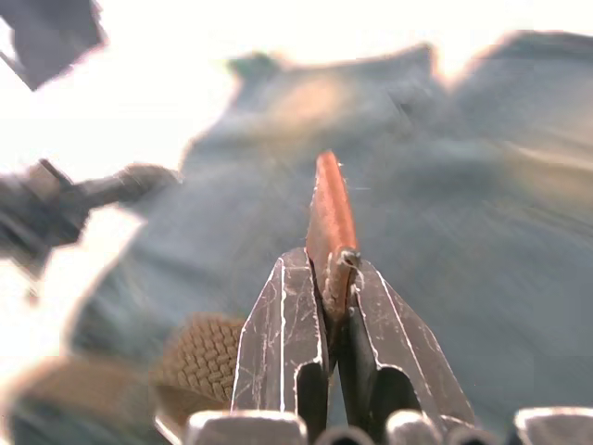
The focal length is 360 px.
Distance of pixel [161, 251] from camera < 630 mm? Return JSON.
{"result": true}
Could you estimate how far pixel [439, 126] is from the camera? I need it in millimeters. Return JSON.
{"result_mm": 306}
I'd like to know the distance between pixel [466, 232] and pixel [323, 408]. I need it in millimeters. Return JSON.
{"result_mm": 210}
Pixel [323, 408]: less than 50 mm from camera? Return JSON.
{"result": false}
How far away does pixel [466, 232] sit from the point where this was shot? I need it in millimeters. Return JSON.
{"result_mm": 241}
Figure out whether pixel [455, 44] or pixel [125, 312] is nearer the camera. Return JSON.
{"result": "pixel [125, 312]"}
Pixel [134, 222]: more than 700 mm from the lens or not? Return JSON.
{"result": false}
